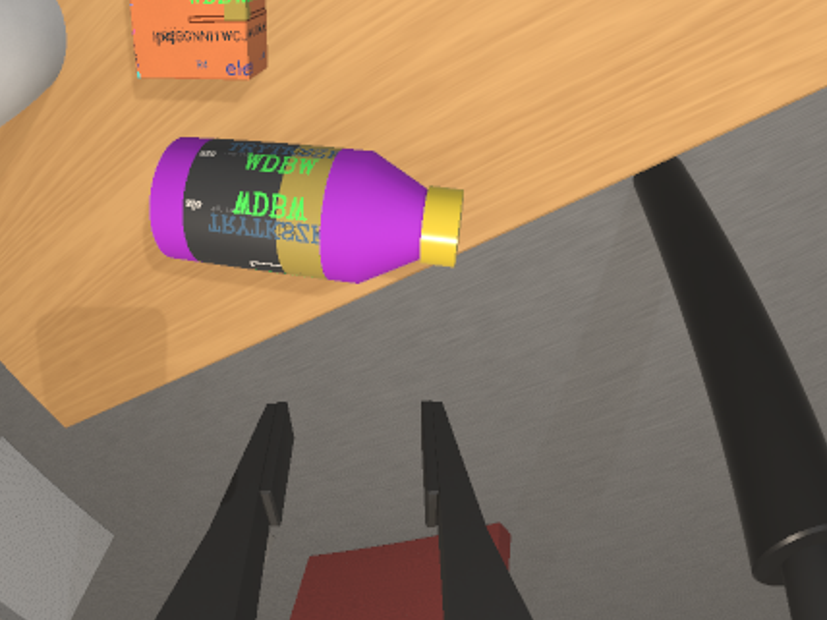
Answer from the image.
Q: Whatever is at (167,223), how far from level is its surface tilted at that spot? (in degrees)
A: About 6°.
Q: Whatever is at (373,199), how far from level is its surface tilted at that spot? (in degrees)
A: About 53°.
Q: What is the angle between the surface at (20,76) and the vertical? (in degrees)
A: About 4°.
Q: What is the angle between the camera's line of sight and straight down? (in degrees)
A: About 38°.
